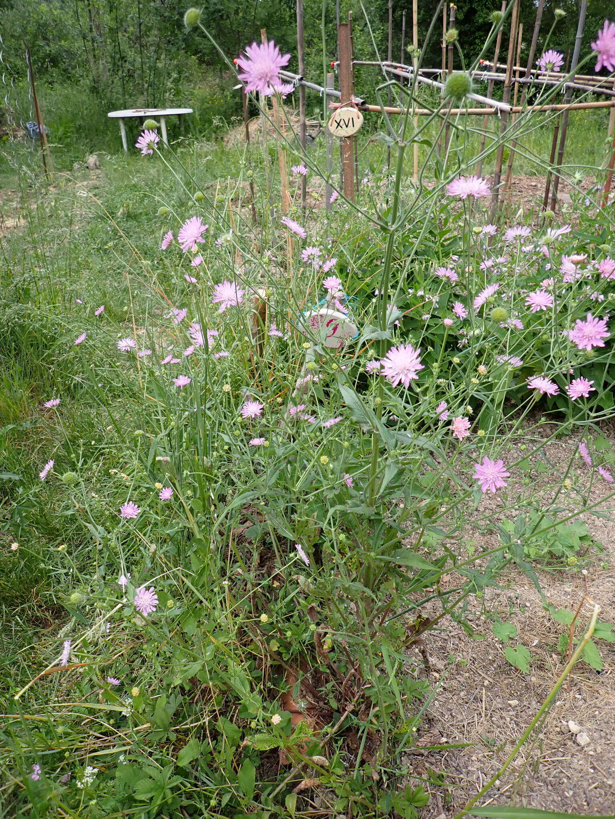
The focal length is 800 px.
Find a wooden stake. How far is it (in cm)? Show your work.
Pixel: (347, 98)
Edge pixels: (344, 23), (348, 198)
Span in pixels = sqrt((348 - 344)**2 + (198 - 23)**2) = 175 px
Real span ~ 95.1 cm
Distance = focal length * real span / span in pixels = 800 * 95.1 / 175 = 434.7 cm
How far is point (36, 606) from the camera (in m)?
3.097
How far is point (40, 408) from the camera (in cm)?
395.9
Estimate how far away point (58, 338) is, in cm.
412.6
